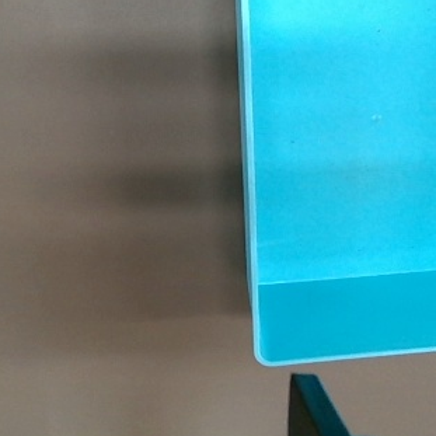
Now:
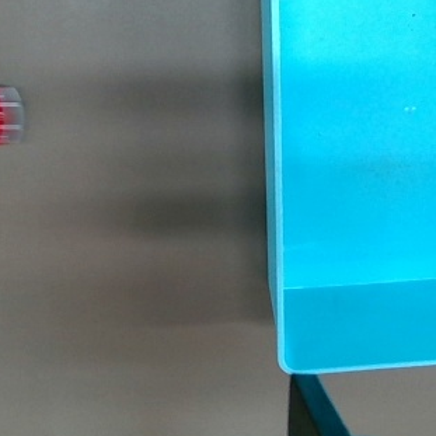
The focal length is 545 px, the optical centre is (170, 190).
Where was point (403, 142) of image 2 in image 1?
[370, 147]
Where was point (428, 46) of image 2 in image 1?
[392, 59]
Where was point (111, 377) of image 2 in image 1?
[100, 368]
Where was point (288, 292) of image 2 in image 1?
[262, 287]
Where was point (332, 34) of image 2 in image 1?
[303, 48]
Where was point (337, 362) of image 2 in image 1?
[310, 353]
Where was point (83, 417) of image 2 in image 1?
[75, 404]
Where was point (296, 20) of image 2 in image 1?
[269, 35]
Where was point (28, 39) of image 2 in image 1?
[17, 55]
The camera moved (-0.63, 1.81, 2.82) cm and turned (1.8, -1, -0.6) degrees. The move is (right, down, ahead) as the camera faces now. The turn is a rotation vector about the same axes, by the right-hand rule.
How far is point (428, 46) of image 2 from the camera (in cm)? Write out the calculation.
Match in image 1: (392, 59)
Lens distortion: small
With the camera's turn undone = (392, 59) rotated by (-1.8, 1, 0.6) degrees = (403, 78)
Disparity in y = 78 - 46 = 32 px
Pixels from centre = 78 - 190 = -112 px
Depth = (focal length * move down - pixels from centre * move ahead) / disparity = (545 * 1.81 - (-112) * 2.82) / 32 = (986.45 - (-315.84)) / 32 = 1302.29 / 32 = 40.7 cm
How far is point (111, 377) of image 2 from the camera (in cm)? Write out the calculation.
Match in image 1: (100, 368)
Lens distortion: small
With the camera's turn undone = (100, 368) rotated by (-1.8, 1, 0.6) degrees = (107, 386)
Disparity in y = 386 - 377 = 9 px, too small to triangulate
Depth by eye ~ 50.5 cm
